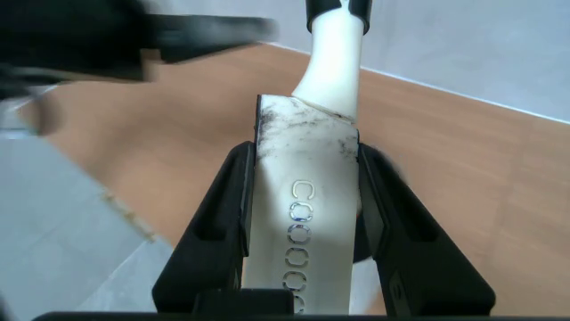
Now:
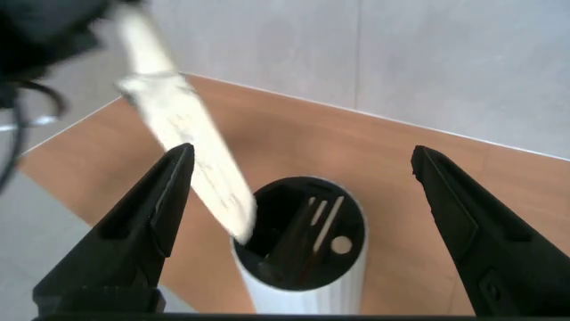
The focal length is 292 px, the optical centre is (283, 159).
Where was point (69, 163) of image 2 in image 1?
[75, 117]
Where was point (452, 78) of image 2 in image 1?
[504, 38]
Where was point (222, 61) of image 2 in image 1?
[238, 12]
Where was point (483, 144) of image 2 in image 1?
[526, 115]
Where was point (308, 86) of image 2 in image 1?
hidden
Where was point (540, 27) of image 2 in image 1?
out of view
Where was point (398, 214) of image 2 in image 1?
[428, 187]
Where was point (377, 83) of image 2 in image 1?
[412, 42]
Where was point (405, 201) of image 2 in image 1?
[436, 173]
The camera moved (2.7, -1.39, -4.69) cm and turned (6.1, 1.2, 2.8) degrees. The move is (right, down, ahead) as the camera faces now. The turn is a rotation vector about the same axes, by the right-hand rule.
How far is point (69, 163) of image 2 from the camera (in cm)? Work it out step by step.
In image 1: (75, 117)
Lens distortion: small
With the camera's turn undone = (75, 117) rotated by (-6.1, -1.2, -2.8) degrees = (66, 158)
Shift in y = 158 − 163 = -5 px, too small to triangulate
Depth by eye ≈ 82.1 cm
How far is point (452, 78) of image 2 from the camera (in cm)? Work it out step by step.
In image 1: (504, 38)
Lens distortion: small
With the camera's turn undone = (504, 38) rotated by (-6.1, -1.2, -2.8) degrees = (481, 65)
Shift in x = 481 − 452 = 29 px
Pixels from centre = 481 − 283 = 198 px
Depth = (focal length × move right − pixels from centre × move ahead) ÷ shift = (292 × 2.7 − 198 × (-4.69)) ÷ 29 = (788.4 − (-928.62)) ÷ 29 = 1717.02 ÷ 29 = 59.2 cm
